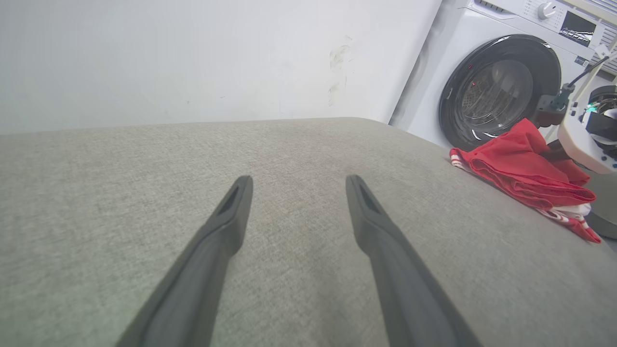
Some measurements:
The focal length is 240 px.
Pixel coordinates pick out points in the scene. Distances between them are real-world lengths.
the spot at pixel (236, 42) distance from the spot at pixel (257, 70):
7.6 centimetres
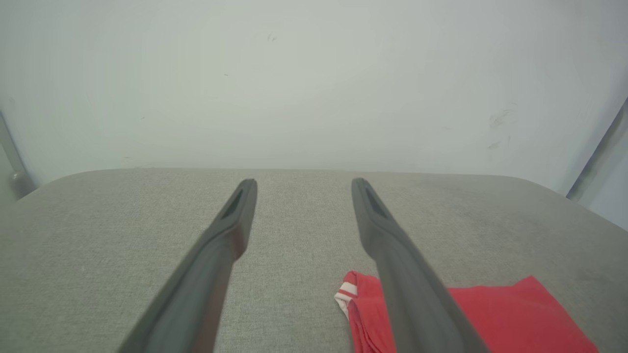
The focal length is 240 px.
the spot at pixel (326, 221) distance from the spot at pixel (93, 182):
40.0 centimetres
